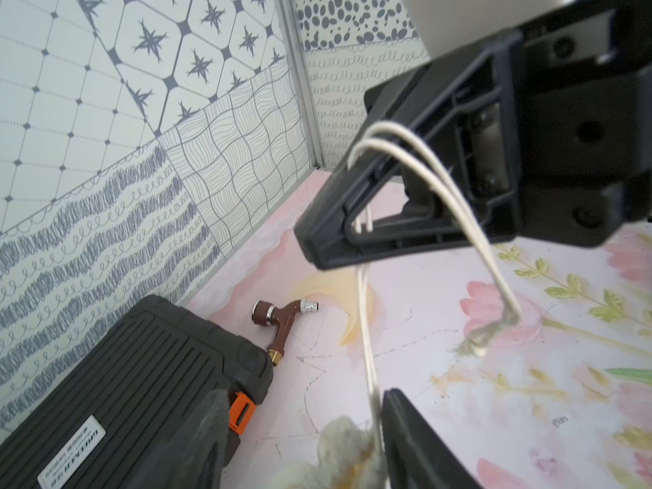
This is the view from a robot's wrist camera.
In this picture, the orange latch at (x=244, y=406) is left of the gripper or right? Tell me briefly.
Hmm, left.
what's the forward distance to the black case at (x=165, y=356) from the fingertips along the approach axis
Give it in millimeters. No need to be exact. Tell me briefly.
230 mm.
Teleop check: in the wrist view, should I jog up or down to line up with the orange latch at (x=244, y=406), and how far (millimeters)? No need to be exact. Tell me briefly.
About 239 mm down.
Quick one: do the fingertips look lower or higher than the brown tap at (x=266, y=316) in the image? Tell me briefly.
In the image, the fingertips appear lower than the brown tap at (x=266, y=316).
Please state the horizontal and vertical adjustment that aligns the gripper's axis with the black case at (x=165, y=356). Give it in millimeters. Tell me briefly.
Move 197 mm to the left and 224 mm down.
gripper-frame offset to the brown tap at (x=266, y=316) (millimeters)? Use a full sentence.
Shift 63 mm to the left, 219 mm down and 304 mm forward.
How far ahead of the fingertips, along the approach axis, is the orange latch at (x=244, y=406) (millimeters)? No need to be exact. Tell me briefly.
Around 168 mm forward.
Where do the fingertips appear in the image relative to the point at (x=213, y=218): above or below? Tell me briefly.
The fingertips appear below the point at (x=213, y=218) in the image.
